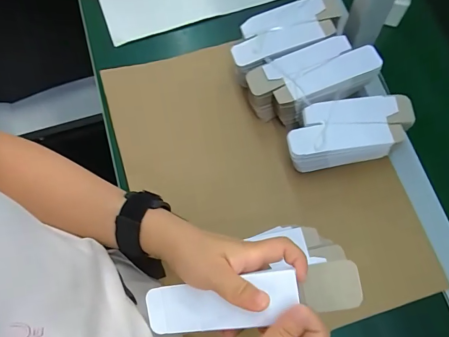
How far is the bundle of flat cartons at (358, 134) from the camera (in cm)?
48.1
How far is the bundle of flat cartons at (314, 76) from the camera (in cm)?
49.8
